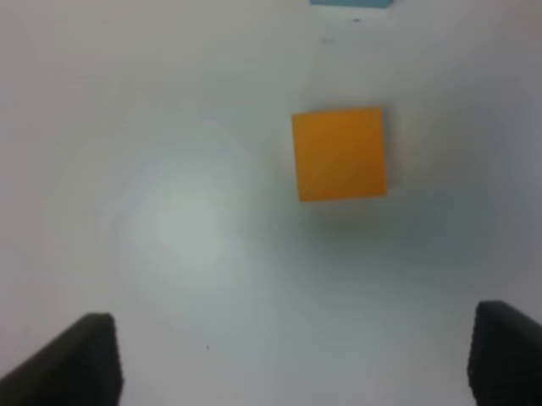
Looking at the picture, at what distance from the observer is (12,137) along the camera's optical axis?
0.291 m

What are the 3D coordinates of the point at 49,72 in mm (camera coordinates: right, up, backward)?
(-123, 73, -287)

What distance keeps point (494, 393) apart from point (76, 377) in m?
0.087

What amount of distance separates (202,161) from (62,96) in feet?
0.281

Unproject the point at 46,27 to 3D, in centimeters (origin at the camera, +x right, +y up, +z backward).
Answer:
(-12.5, 9.7, -28.7)

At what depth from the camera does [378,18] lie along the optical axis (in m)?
0.276

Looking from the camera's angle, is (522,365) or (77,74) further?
(77,74)

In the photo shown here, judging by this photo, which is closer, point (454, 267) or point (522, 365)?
point (522, 365)

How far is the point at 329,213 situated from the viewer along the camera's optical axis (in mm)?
280

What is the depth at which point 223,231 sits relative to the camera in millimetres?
284

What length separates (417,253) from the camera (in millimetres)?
278

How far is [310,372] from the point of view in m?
0.284

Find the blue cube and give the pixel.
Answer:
[351, 2]

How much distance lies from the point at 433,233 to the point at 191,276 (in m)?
0.133

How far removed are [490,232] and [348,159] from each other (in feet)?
0.314

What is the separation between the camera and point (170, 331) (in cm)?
28.9

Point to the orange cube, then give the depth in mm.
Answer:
(340, 154), 237 mm

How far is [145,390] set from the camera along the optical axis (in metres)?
0.291
